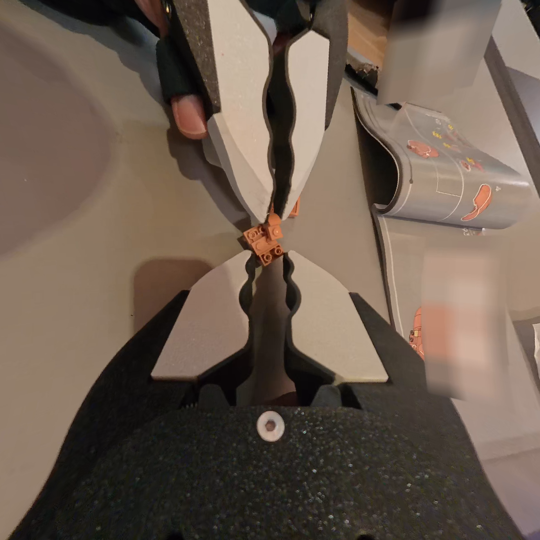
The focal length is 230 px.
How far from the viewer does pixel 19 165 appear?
0.138 meters

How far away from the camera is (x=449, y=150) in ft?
0.685

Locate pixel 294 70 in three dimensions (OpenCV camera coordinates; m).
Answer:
(0.012, -0.097, 0.110)

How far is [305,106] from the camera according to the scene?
0.118 metres

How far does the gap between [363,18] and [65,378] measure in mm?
467

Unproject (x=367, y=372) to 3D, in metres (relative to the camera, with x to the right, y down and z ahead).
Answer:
(0.028, 0.029, 0.065)

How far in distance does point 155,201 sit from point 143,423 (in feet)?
0.455

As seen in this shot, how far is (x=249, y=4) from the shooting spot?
105mm

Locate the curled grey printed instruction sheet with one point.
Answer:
[456, 181]

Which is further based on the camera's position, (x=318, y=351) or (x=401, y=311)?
(x=401, y=311)

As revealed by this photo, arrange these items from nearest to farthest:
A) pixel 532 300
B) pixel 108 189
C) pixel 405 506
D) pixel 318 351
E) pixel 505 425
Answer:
pixel 405 506 → pixel 318 351 → pixel 108 189 → pixel 505 425 → pixel 532 300

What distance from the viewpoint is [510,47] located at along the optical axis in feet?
1.276

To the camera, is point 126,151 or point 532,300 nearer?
point 126,151

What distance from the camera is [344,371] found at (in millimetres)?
65

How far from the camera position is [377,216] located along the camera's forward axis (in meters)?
0.194

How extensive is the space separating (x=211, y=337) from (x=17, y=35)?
0.263 meters

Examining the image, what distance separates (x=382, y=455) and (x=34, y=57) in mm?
290

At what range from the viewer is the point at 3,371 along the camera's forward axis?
0.109 m
